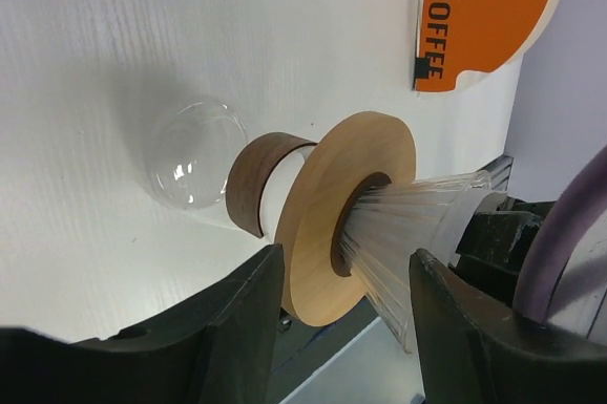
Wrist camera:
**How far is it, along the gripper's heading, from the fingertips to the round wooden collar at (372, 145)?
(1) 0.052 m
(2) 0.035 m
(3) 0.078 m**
3

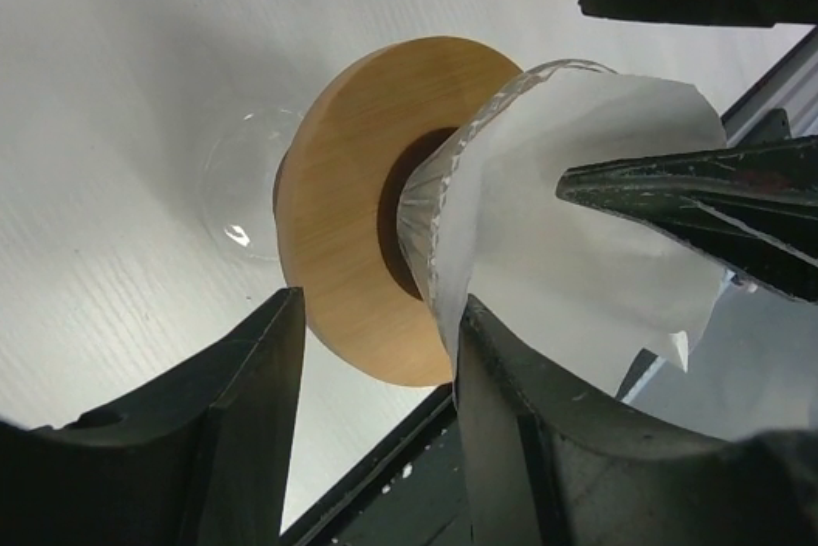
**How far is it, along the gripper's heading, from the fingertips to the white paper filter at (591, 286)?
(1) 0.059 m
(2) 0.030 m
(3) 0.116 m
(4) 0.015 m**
2

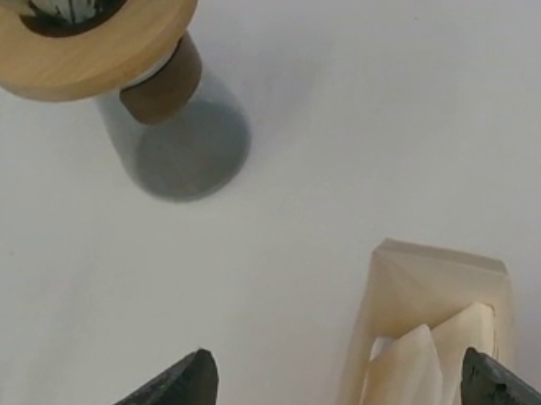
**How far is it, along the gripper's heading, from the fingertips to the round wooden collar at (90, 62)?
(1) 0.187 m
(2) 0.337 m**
1

